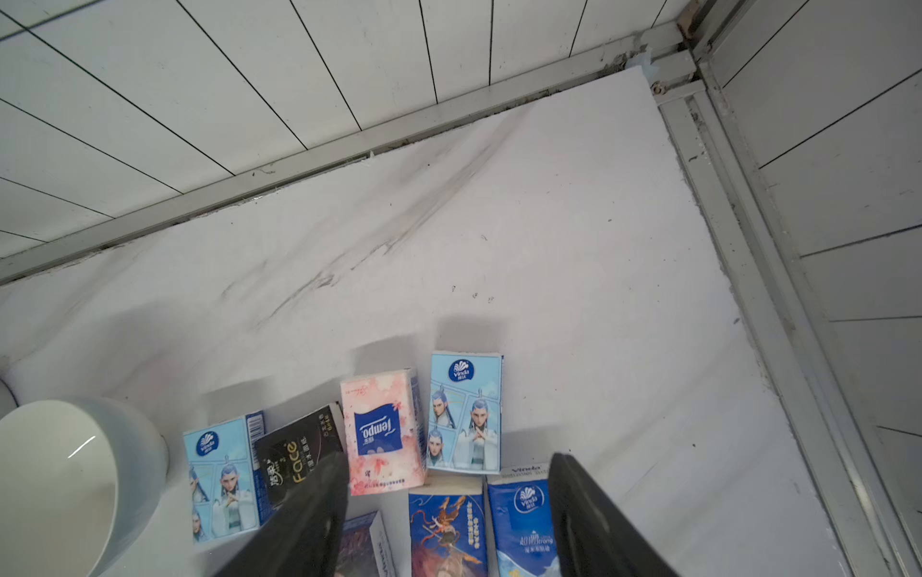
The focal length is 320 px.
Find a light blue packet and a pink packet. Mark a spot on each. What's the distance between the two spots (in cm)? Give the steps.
Light blue packet: pixel (467, 415), depth ≈ 22.0 cm
Pink packet: pixel (379, 429), depth ≈ 22.5 cm
Gap across the image ≈ 6.2 cm
Depth gap = 22.5 - 22.0 = 0.5 cm
Total distance = √(gap across the image² + depth gap²) = √(6.2² + 0.5²) = 6.2 cm
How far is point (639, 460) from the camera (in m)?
0.230
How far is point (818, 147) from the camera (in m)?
0.241
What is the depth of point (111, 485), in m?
0.262
